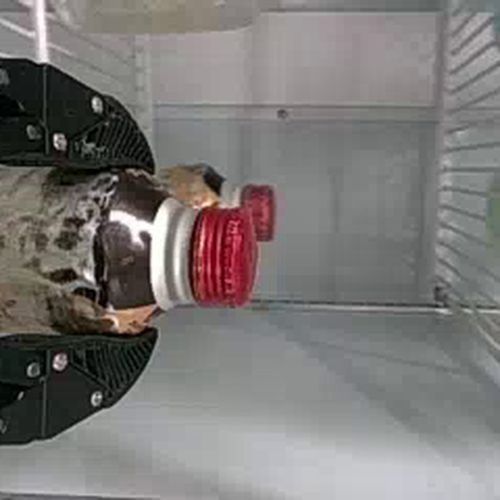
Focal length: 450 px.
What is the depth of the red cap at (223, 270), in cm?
16.9
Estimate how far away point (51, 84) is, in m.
0.13
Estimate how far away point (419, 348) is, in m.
0.34
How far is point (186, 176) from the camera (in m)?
0.28
